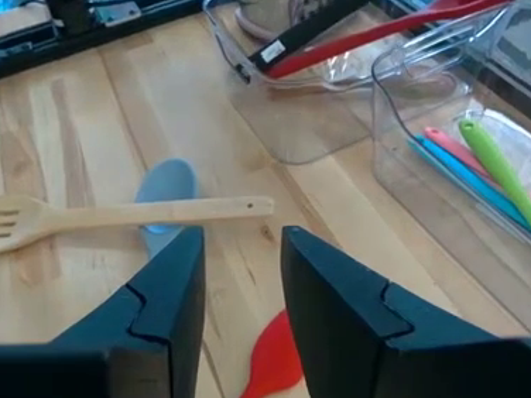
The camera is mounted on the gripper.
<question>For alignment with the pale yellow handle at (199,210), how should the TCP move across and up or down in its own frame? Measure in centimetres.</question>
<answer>left by 1.7, down by 10.5</answer>
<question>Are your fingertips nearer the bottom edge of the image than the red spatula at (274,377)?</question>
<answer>no</answer>
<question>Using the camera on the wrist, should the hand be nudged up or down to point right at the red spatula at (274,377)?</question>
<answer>down</answer>
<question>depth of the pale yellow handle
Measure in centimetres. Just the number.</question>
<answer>37.2</answer>
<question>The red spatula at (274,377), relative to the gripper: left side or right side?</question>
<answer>right</answer>
